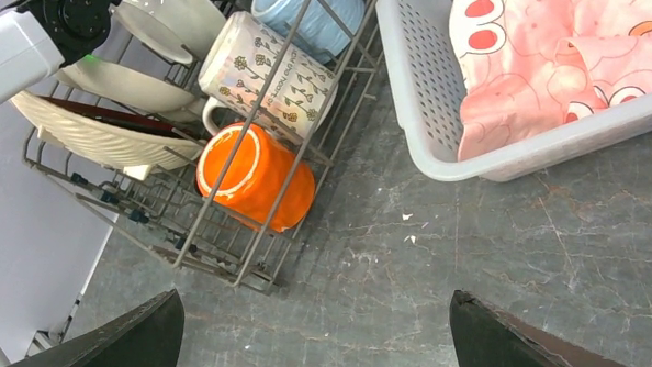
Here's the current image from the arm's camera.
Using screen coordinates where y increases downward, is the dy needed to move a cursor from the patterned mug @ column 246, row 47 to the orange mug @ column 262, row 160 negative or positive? positive
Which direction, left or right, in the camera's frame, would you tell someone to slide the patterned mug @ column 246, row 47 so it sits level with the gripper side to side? right
